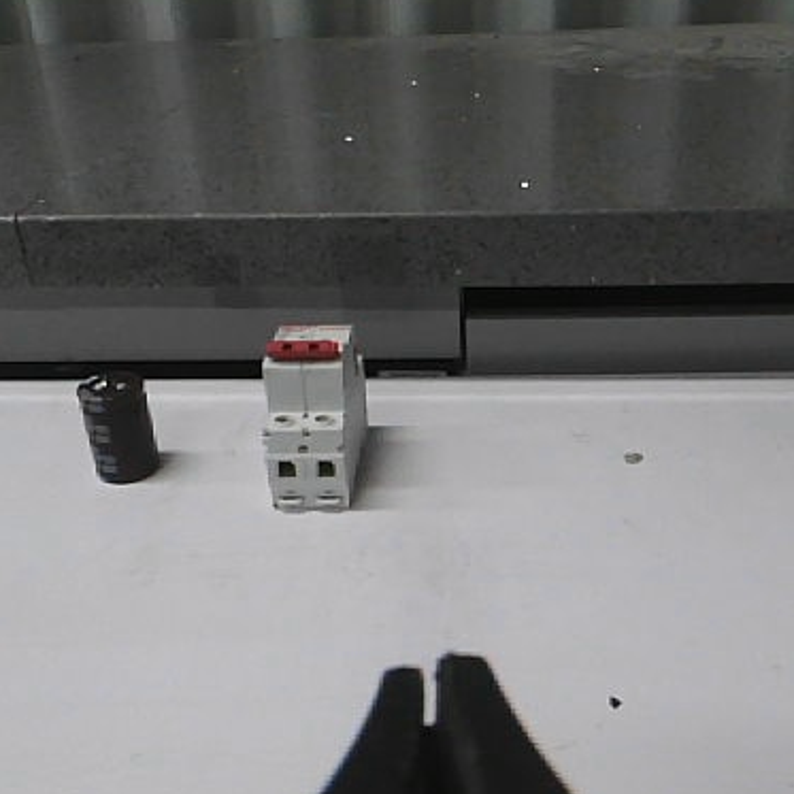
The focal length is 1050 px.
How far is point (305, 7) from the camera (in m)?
1.05
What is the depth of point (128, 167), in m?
0.62
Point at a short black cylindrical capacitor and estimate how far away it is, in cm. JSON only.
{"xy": [111, 397], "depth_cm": 47.6}
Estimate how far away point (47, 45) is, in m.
1.04
